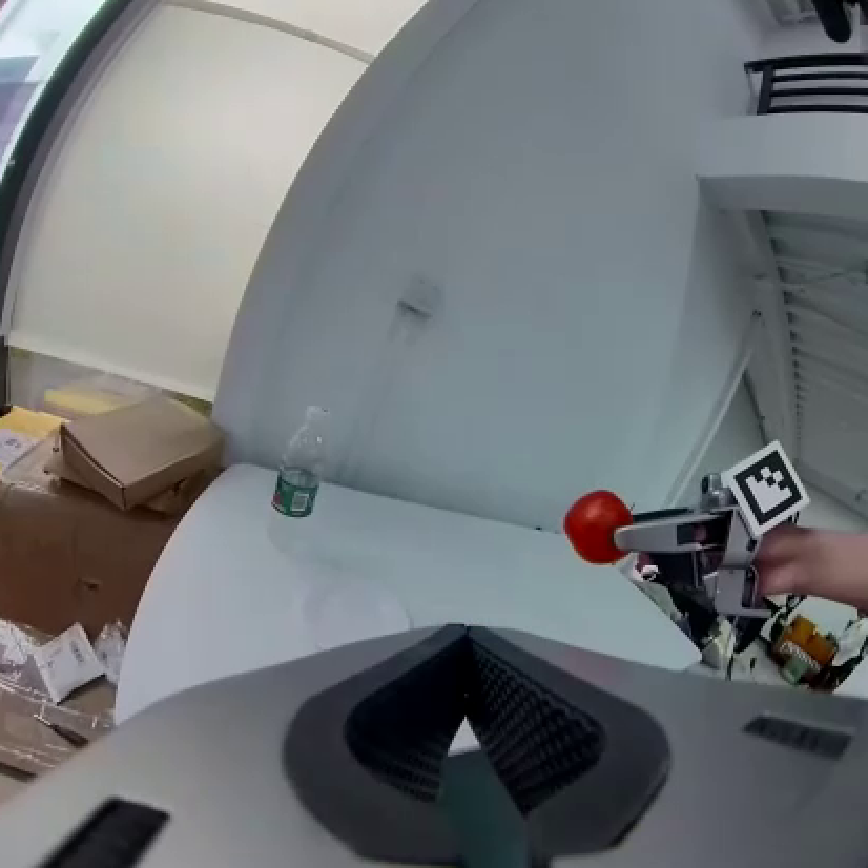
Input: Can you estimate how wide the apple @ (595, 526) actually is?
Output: approx. 6.1 cm
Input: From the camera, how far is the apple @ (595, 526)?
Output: approx. 31.0 cm
